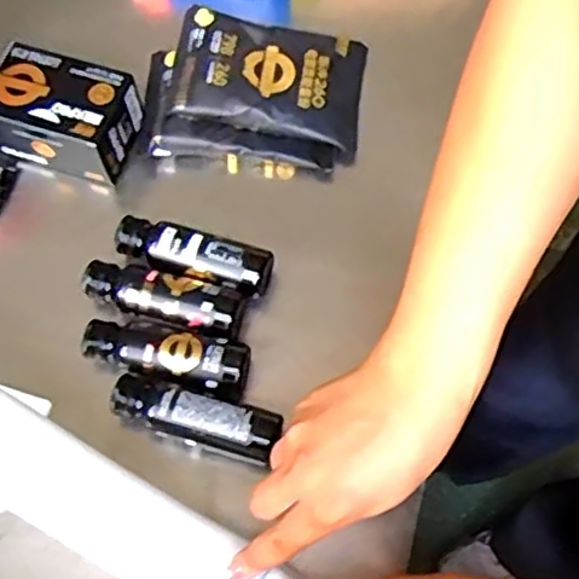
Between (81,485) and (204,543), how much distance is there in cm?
8.7

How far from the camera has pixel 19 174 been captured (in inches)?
23.40

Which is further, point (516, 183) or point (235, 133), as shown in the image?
point (235, 133)

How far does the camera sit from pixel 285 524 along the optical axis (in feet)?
1.349

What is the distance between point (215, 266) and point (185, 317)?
41 mm

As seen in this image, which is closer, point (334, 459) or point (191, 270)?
point (334, 459)

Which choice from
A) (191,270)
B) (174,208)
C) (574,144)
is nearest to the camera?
(574,144)

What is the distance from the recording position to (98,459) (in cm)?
47.3

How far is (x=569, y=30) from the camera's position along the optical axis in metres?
0.335

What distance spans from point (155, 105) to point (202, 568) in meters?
0.337

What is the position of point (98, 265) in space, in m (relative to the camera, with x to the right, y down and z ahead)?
(-0.130, -0.016, 0.522)

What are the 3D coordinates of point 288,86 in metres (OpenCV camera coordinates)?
(-0.001, -0.152, 0.577)

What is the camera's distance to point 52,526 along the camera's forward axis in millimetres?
479

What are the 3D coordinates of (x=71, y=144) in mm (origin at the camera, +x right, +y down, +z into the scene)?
(-153, -102, 540)

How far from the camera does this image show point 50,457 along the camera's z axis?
47.7 cm

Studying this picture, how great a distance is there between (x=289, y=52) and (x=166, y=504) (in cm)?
34.4

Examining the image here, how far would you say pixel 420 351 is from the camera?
0.382m

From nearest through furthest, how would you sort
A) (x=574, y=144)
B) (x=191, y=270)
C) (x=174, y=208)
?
(x=574, y=144), (x=191, y=270), (x=174, y=208)

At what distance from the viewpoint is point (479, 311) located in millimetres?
372

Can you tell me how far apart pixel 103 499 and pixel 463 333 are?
25.2 cm

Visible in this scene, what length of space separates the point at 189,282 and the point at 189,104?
141 mm

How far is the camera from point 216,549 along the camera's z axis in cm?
45.5

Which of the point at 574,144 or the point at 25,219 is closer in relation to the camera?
the point at 574,144
